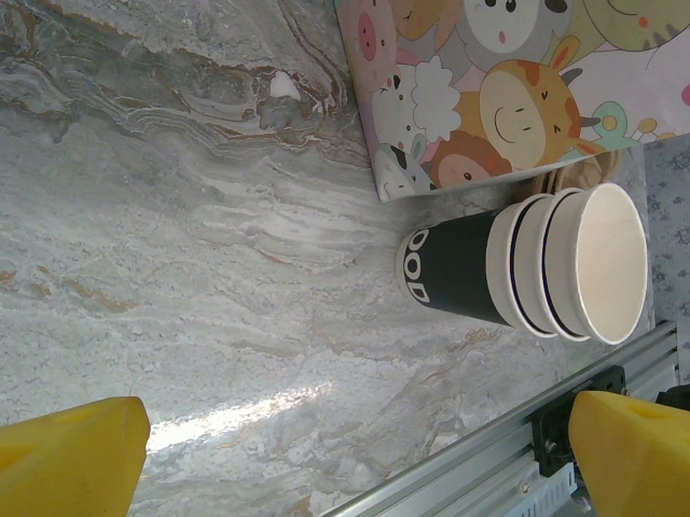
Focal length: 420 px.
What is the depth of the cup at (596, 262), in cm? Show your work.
Real span ~ 7.7 cm
Endpoints: (596, 187), (596, 336)
Span in the image = 336 - 187 = 149 px
Distance from the camera = focal length * real span / span in the image = 420 * 7.7 / 149 = 21.7 cm
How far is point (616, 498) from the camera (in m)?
0.079
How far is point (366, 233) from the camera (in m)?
0.314
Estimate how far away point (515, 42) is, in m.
0.188
